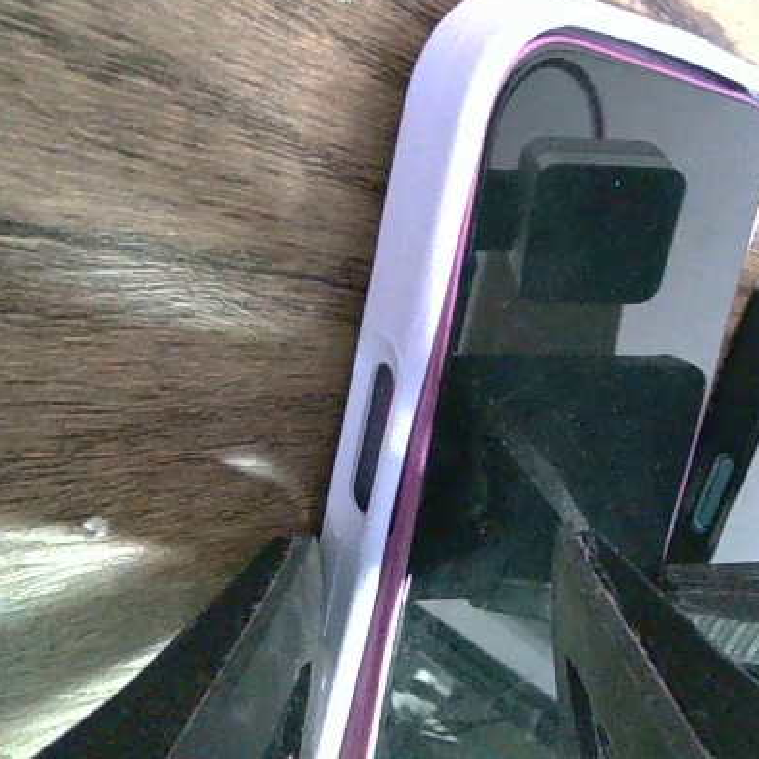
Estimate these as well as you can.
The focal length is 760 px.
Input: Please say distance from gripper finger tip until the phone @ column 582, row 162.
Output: 2.2 in
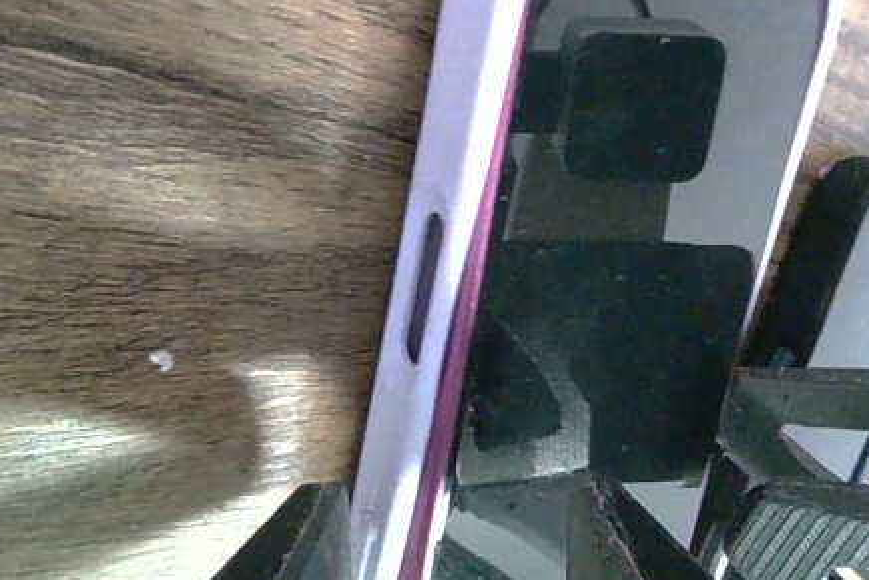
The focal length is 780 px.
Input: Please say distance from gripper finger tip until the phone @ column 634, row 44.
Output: 2.5 in
